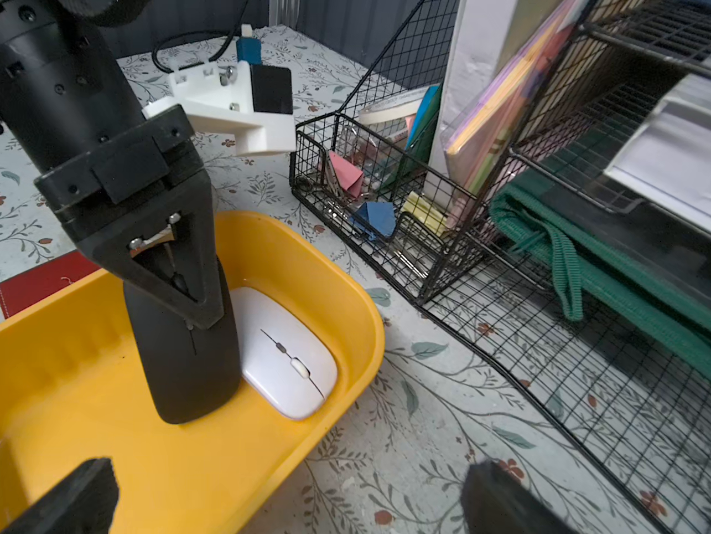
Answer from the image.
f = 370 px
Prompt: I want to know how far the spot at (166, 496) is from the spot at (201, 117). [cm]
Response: 19.8

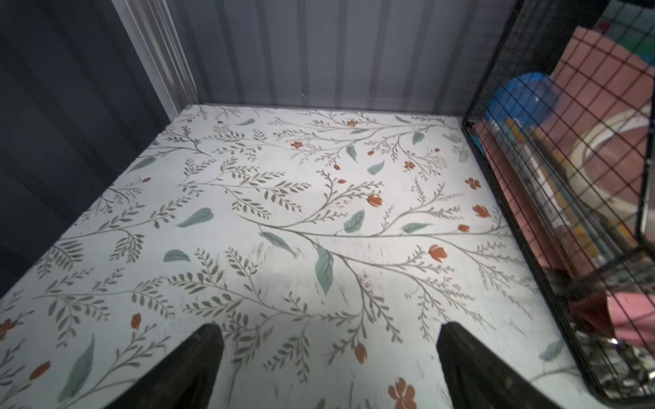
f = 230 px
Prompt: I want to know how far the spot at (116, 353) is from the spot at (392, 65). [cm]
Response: 41.9

